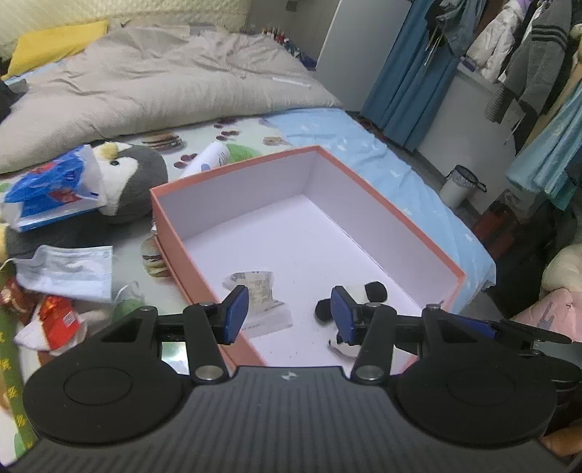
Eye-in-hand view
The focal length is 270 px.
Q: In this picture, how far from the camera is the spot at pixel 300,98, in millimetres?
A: Approximately 843 millimetres.
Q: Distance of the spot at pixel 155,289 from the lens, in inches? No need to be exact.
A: Approximately 14 inches.
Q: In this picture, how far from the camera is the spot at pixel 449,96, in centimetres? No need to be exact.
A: Approximately 180 centimetres.
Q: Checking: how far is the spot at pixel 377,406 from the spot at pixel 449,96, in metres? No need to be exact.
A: Approximately 2.48 metres.
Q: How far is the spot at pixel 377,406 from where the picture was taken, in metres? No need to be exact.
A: Approximately 0.05 metres.
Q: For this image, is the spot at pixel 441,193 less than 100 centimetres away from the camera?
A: No.
